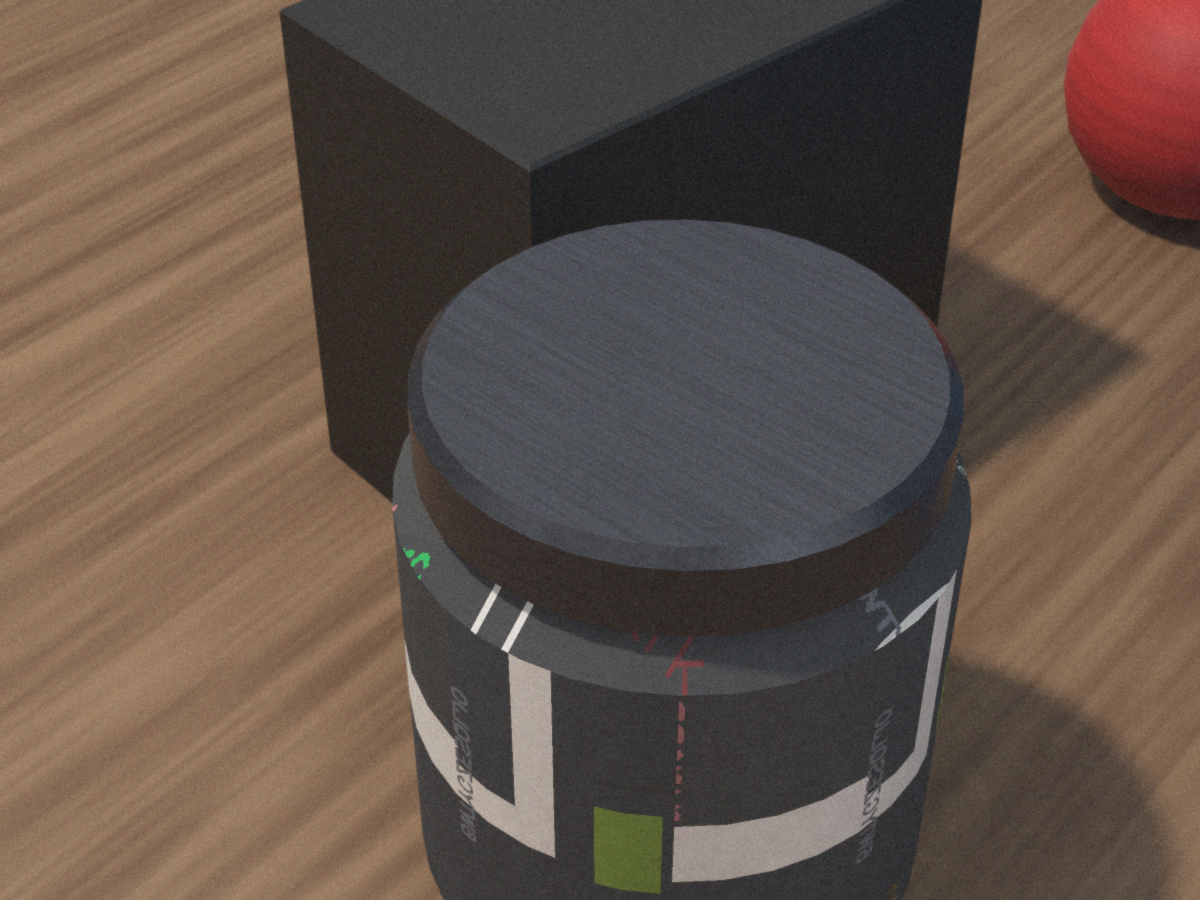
**Question:** The point at [312, 335] — depth, in mm?
**Answer:** The camera is 418 millimeters from the point at [312, 335].

**Question:** Guess how far the point at [493, 57] is from the lens. I need it in mm.
**Answer:** The point at [493, 57] sits about 312 millimeters away.

**Question:** What's the length of the vector from the point at [336, 130] to the jar located at [678, 570], in mm?
**Answer:** Straight line: 132 millimeters.

